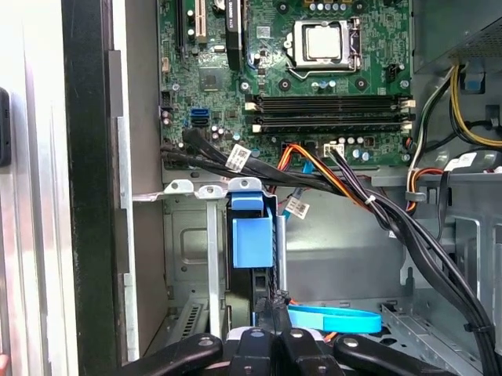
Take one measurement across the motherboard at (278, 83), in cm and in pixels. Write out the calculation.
Physical size: about 24.6 cm
Opposite edges: (160, 83), (410, 83)
Size in the image = 410 - 160 = 250 px
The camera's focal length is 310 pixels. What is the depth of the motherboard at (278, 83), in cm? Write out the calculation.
Distance = focal length * physical size / size in the image = 310 * 24.6 / 250 = 30.5 cm
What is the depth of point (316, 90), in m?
0.303
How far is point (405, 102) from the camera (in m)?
0.290
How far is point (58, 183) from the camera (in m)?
0.316
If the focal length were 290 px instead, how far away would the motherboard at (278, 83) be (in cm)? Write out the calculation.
Distance = focal length * physical size / size in the image = 290 * 24.6 / 250 = 28.5 cm
